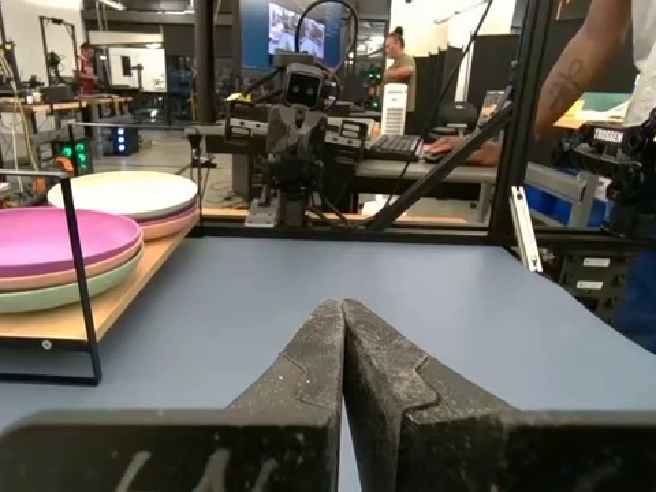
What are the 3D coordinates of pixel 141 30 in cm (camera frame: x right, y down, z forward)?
(-188.3, -217.1, 434.9)

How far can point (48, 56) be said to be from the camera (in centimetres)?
388.5

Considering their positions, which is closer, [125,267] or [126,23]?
[125,267]

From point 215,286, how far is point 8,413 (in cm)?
26.5

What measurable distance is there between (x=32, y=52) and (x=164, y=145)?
1.44 m

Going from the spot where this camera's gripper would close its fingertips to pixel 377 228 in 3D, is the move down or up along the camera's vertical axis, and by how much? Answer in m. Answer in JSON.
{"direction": "up", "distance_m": 0.049}

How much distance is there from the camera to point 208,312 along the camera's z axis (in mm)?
489

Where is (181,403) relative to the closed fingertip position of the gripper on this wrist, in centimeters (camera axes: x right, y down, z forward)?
(-12.1, 10.6, 23.4)

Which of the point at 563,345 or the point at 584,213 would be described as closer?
the point at 563,345

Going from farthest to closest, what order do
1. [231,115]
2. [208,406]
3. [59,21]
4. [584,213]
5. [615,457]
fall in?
[59,21] → [584,213] → [231,115] → [208,406] → [615,457]

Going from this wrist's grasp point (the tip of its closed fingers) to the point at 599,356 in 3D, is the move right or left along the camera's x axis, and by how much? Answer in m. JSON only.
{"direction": "right", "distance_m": 0.262}

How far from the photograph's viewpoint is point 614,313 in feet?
2.73

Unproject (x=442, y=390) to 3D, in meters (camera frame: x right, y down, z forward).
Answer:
(0.016, 0.021, 0.065)

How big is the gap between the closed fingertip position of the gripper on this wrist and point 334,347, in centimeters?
3.1

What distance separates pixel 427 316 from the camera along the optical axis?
20.03 inches

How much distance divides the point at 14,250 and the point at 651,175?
0.91 metres

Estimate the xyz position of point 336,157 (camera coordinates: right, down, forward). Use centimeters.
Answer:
(1.1, -12.1, 61.4)

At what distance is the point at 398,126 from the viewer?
10.237 feet

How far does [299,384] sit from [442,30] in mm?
5018

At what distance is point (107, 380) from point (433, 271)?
443 mm

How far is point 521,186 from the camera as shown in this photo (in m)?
0.76

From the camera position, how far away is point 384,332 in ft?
0.29

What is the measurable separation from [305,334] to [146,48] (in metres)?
4.96

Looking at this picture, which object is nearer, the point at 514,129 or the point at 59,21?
the point at 514,129

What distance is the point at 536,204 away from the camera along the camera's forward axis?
2.60 m

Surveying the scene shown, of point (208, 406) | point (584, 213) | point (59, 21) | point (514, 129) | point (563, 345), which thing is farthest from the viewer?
point (59, 21)

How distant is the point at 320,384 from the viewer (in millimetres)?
65
